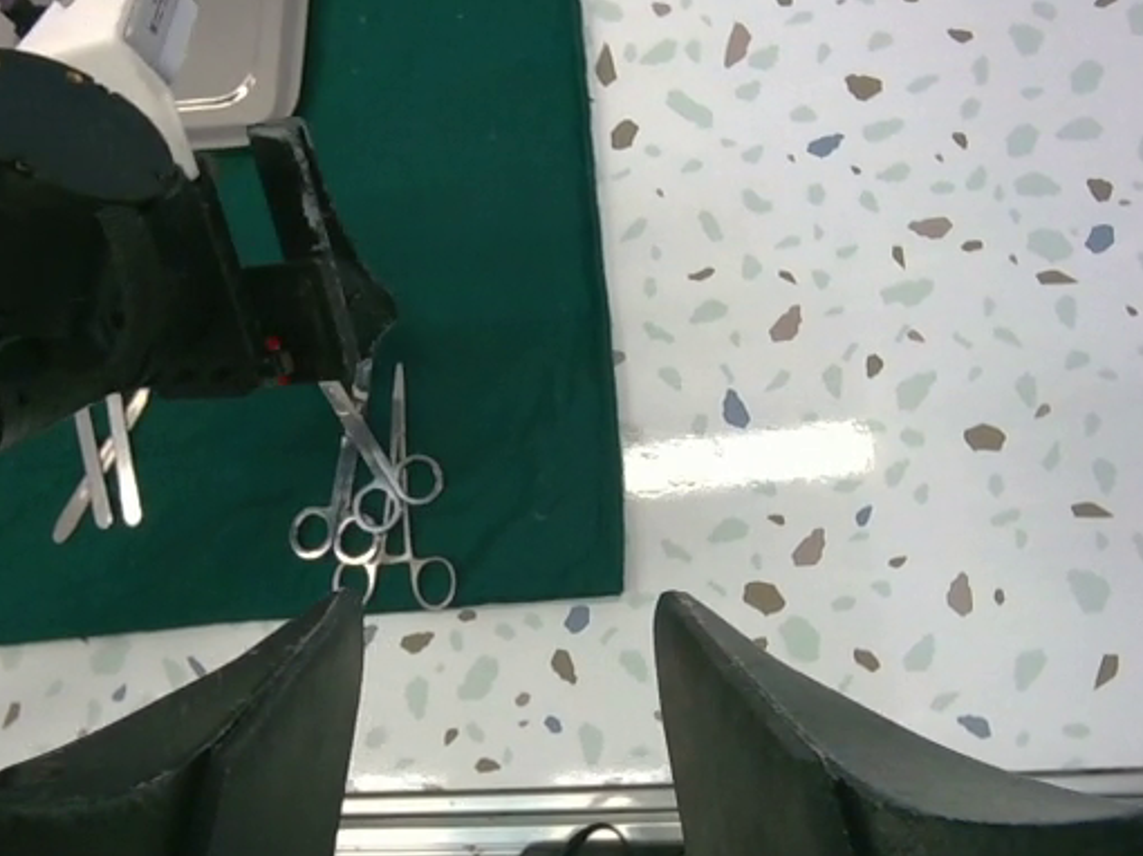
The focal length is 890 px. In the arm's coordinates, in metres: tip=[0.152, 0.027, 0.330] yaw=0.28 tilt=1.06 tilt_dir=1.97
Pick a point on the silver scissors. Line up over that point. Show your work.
Silver scissors: pixel (431, 572)
Going straight down, the gripper lands at: (641, 642)
Gap right in the picture ≈ -0.112 m
Gap up in the picture ≈ 0.038 m
Picture right, in the arm's axes = (cos(yaw), sin(yaw)) = (cos(0.28), sin(0.28)) = (0.961, 0.276)
Picture up, in the arm's axes = (-sin(yaw), cos(yaw)) = (-0.276, 0.961)
Move = gap right × picture right + gap up × picture up = -0.112 × (0.961, 0.276) + 0.038 × (-0.276, 0.961) = (-0.118, 0.006) m
Goal = tip + move = (0.152, 0.027) + (-0.118, 0.006) = (0.034, 0.033) m
Length of the move = √((-0.118)² + 0.006²) = 0.118 m
Lined up already (within 0.02 m)? 0.118 ≥ 0.02, so no
